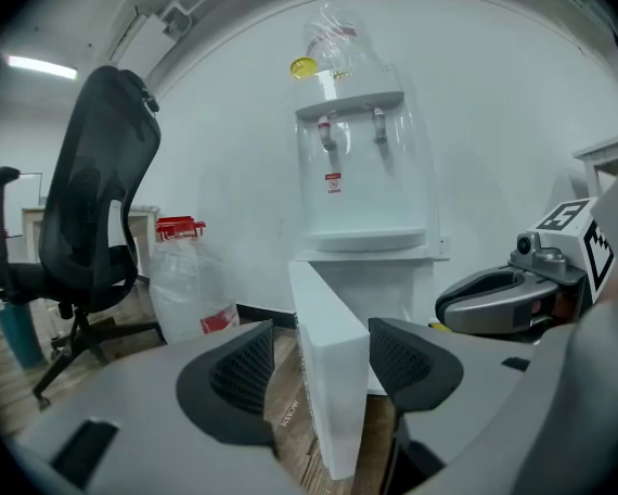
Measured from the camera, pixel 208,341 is 65 mm away.
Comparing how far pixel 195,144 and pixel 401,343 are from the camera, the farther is pixel 195,144.
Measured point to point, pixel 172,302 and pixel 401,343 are 486 mm apart.
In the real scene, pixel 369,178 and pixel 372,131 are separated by 108 mm, point to point.
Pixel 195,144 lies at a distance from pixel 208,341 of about 1292 mm.
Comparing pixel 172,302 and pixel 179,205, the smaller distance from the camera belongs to pixel 172,302.
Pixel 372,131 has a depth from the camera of 291 mm.
